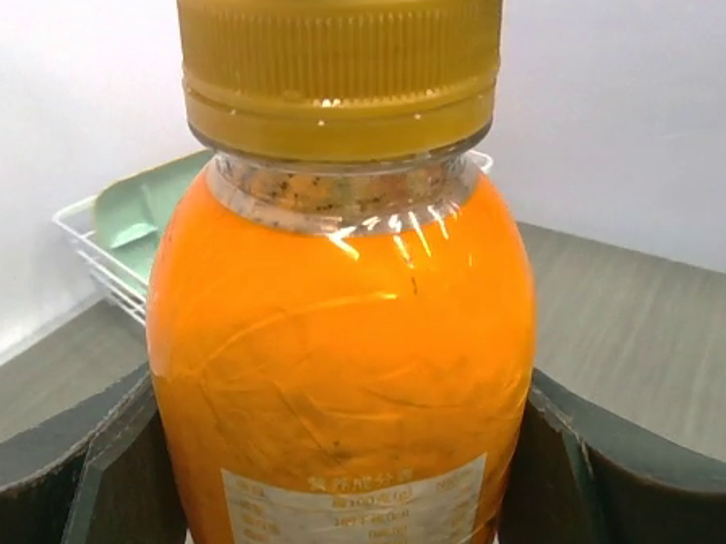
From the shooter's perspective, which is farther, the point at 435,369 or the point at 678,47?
the point at 678,47

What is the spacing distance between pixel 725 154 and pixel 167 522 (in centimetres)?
75.9

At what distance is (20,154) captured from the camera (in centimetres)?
66.1

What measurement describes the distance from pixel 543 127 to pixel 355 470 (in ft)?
2.58

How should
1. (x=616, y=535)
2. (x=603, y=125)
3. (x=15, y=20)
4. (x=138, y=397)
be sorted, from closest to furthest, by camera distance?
(x=616, y=535) → (x=138, y=397) → (x=15, y=20) → (x=603, y=125)

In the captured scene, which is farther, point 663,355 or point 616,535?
point 663,355

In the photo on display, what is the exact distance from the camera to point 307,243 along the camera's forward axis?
0.08 m

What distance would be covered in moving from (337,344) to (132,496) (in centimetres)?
4.2

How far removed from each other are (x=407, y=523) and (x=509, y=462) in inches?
0.88

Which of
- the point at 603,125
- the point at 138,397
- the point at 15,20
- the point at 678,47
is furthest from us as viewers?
the point at 603,125

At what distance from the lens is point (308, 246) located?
0.262 ft

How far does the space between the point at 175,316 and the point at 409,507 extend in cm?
4.4

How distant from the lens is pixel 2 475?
7.4cm

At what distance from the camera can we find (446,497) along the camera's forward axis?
0.10m

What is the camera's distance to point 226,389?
8.4 cm

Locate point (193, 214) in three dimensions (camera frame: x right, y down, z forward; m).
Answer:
(-0.024, -0.008, 0.090)

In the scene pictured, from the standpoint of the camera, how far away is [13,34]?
2.052 ft

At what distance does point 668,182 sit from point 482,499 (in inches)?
29.56

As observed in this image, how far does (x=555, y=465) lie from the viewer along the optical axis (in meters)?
0.09

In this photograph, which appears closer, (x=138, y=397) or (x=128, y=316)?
(x=138, y=397)

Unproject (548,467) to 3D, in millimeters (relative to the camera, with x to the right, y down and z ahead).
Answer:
(28, 29, 95)

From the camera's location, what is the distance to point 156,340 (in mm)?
93

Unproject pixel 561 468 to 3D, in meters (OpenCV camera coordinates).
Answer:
(0.028, 0.028, 0.089)
